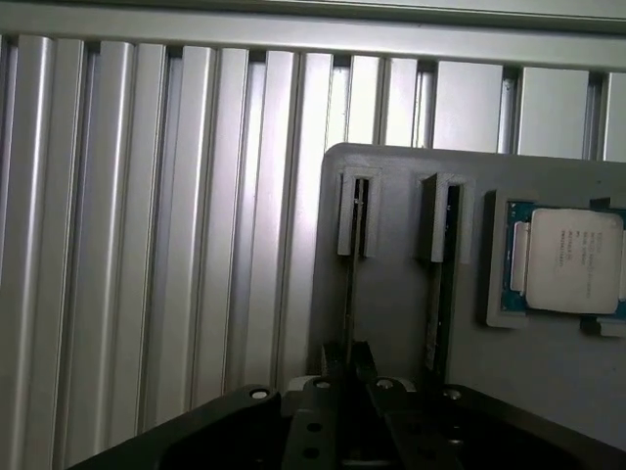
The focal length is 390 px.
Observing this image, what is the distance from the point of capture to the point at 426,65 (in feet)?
0.594

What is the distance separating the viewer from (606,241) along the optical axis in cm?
15.6

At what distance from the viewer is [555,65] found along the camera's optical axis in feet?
0.583

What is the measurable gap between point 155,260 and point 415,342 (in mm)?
126

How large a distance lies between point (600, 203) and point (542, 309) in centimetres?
5.3

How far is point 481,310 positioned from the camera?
0.170 m

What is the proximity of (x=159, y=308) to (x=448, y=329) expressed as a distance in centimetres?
12.9

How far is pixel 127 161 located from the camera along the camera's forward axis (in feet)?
0.597

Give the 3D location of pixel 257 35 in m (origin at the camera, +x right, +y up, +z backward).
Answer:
(-0.026, 0.096, -0.181)

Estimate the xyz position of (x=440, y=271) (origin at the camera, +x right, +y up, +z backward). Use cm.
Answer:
(5.2, -1.3, -15.5)

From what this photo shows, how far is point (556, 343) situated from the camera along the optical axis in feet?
0.557

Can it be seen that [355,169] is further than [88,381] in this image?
No

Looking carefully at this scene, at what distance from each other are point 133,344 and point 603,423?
0.215m

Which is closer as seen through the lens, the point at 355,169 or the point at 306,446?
the point at 306,446

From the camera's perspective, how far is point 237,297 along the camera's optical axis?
0.181m

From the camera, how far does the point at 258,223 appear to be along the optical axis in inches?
7.05

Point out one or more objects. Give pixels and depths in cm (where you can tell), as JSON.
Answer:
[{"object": "processor chip", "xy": [572, 258], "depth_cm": 15.6}, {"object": "ram", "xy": [349, 295]}, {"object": "grey holder", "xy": [391, 295], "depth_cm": 17.2}, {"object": "ribbed metal table", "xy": [147, 246], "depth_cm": 18.0}]

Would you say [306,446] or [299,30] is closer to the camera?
[306,446]
